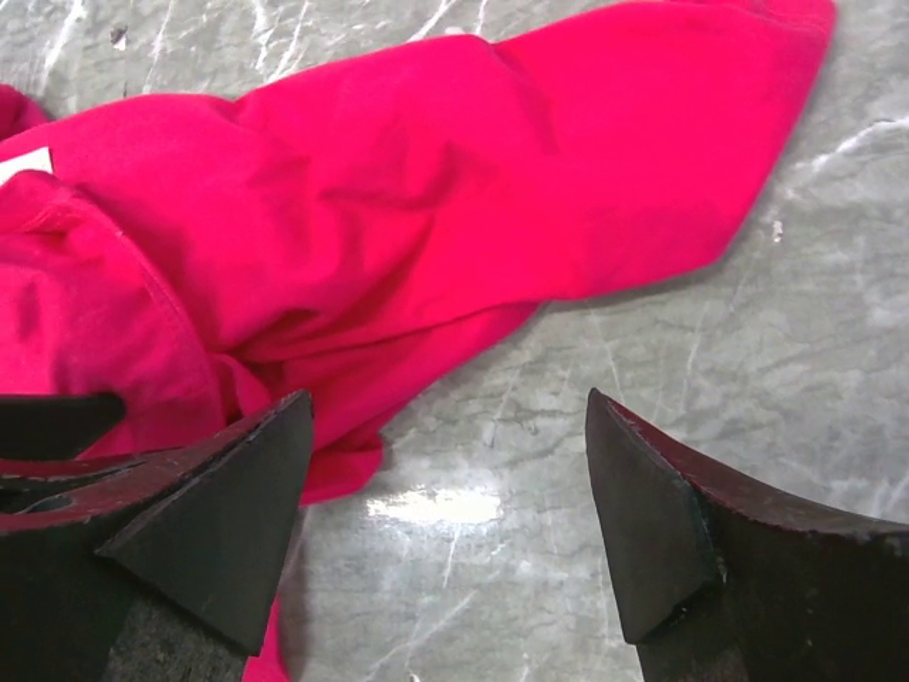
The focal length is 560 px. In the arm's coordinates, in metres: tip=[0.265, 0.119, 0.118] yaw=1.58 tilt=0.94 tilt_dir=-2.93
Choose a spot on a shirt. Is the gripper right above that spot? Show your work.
Shirt: pixel (426, 185)
Going straight down, the gripper lands at: (522, 387)
Error right in the image ≈ -0.035 m
Error up in the image ≈ 0.087 m
Image right, in the arm's axes = (cos(yaw), sin(yaw)) = (cos(1.58), sin(1.58)) = (-0.009, 1.000)
Image up, in the arm's axes = (-sin(yaw), cos(yaw)) = (-1.000, -0.009)
Move = error right × image right + error up × image up = -0.035 × (-0.009, 1.000) + 0.087 × (-1.000, -0.009) = (-0.087, -0.036) m
New position = tip + move = (0.265, 0.119) + (-0.087, -0.036) = (0.178, 0.083) m
Length of the move = √((-0.087)² + (-0.036)²) = 0.094 m
Lined up (within 0.02 m)? 0.094 ≥ 0.02, so no
